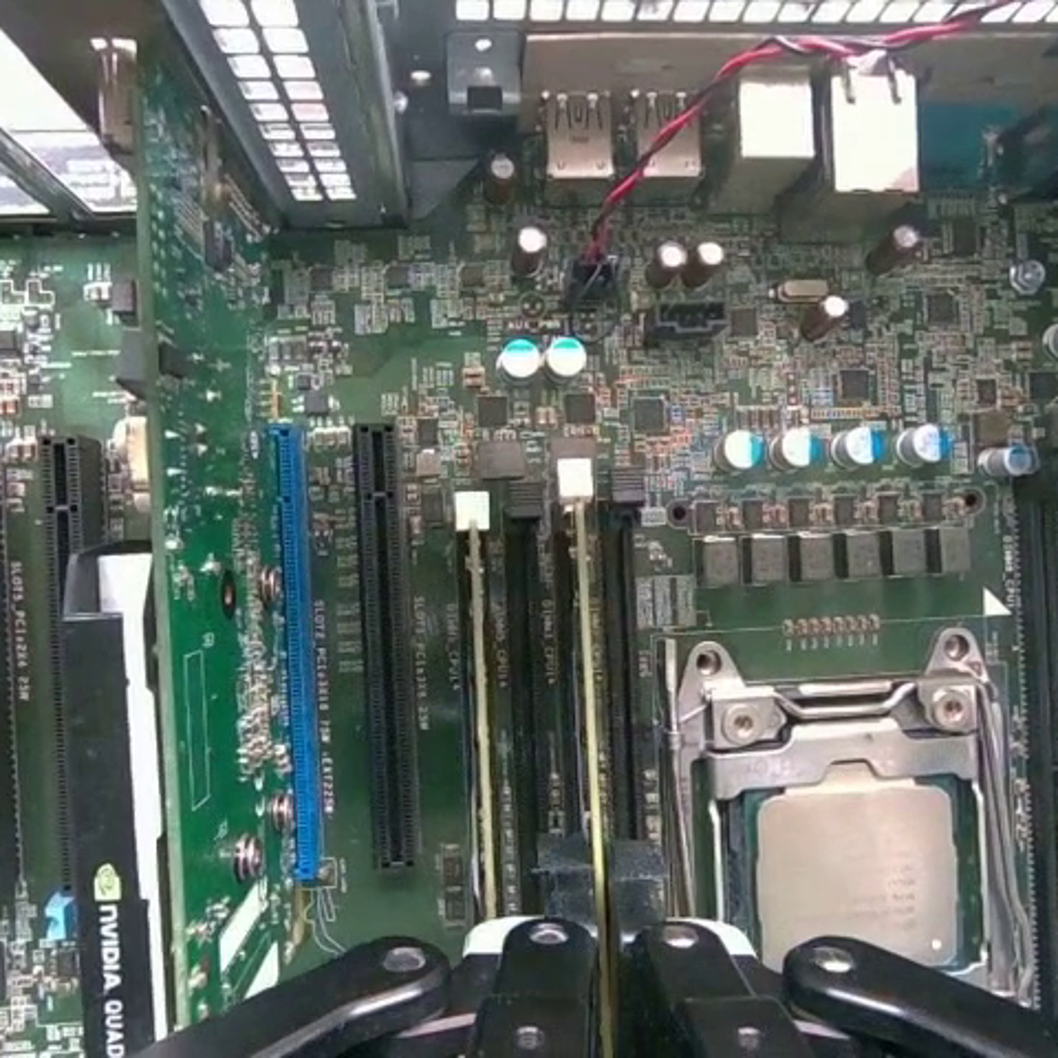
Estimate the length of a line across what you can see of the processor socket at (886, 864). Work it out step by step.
Actual size ≈ 4.4 cm
Opposite edges: (756, 866), (957, 864)
Size in pixels = sqrt((957 - 756)^2 + (866 - 864)^2) = 201 px
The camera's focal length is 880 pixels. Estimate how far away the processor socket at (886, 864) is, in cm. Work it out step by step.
Depth = focal length * actual size / size in pixels = 880 * 4.4 / 201 = 19.3 cm
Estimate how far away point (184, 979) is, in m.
0.11
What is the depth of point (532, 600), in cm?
18.2
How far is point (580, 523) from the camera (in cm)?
17.0
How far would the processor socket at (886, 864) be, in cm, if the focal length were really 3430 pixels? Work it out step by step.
Depth = focal length * actual size / size in pixels = 3430 * 4.4 / 201 = 75.1 cm
